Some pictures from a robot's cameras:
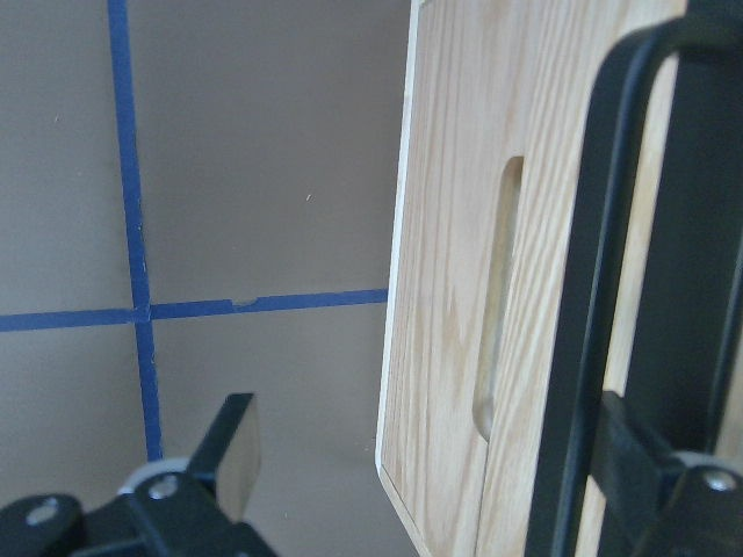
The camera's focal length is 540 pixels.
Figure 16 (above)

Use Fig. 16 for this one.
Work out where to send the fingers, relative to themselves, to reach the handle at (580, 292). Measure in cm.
3.5 right, 4.1 up, 2.5 back

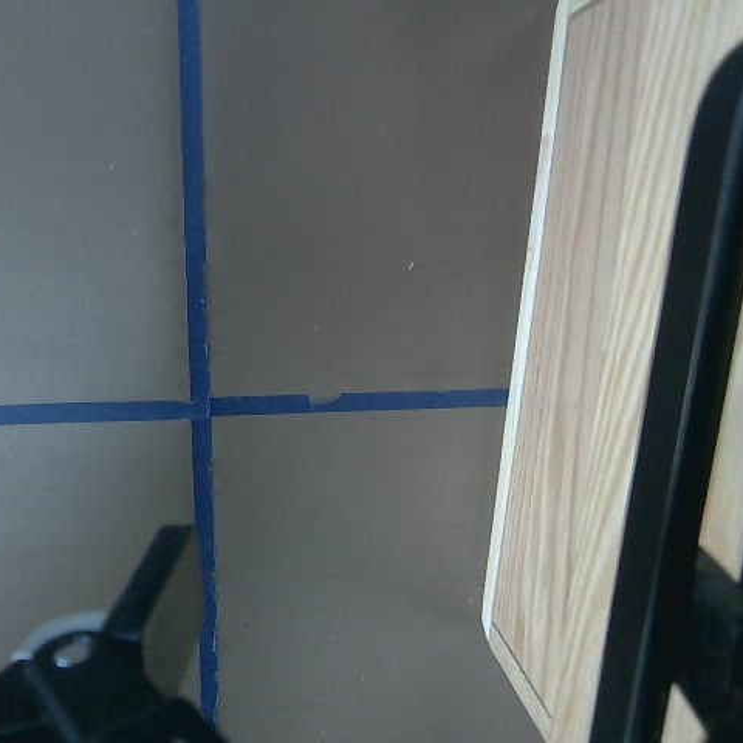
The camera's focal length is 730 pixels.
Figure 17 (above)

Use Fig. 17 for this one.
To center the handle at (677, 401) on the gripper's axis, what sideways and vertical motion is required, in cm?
3.8 right, 4.2 up

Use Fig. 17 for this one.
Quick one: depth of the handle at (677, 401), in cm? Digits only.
11.3

